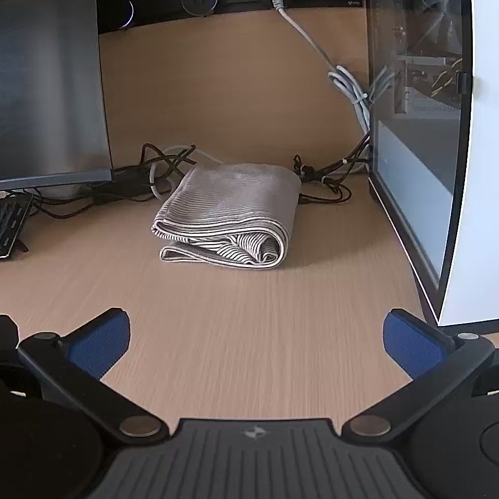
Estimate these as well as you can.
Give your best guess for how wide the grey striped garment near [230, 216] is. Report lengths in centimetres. 15.6
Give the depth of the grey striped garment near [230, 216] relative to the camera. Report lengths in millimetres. 439
